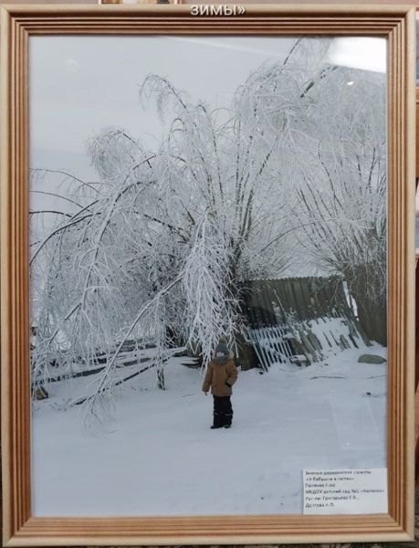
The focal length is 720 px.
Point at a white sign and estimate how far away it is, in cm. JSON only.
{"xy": [345, 491], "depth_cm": 60.0}
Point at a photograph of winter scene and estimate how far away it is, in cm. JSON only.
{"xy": [204, 269], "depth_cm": 59.8}
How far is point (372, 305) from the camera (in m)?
0.601
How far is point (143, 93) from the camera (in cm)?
58.8
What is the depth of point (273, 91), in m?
0.594
